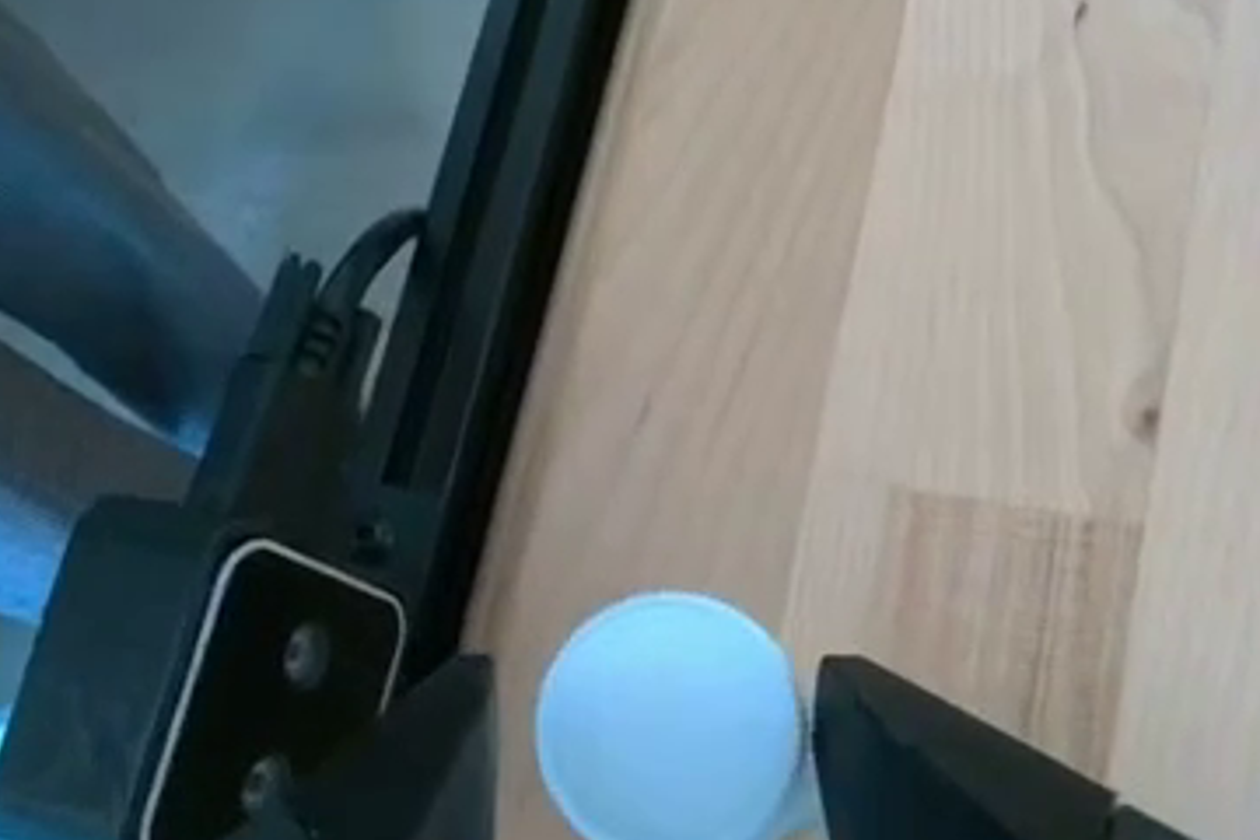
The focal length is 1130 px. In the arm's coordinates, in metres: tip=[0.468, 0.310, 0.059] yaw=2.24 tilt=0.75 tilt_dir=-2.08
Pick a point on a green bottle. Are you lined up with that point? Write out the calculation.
Green bottle: at (673, 726)
Going straight down, the gripper lands at: (668, 712)
Offset right in the image ~ 0.002 m
Offset up in the image ~ -0.001 m
Image right, in the arm's axes = (cos(yaw), sin(yaw)) = (cos(2.24), sin(2.24)) = (-0.620, 0.784)
Image up, in the arm's axes = (-sin(yaw), cos(yaw)) = (-0.784, -0.620)
Move = offset right * image right + offset up * image up = 0.002 * (-0.620, 0.784) + (-0.001) * (-0.784, -0.620) = (0.000, 0.002) m
Target = tip + move = (0.468, 0.310) + (0.000, 0.002) = (0.468, 0.312) m
Distance to move = sqrt(0.000**2 + 0.002**2) = 0.002 m
Lined up (within 0.02 m)? 0.002 < 0.02, so yes
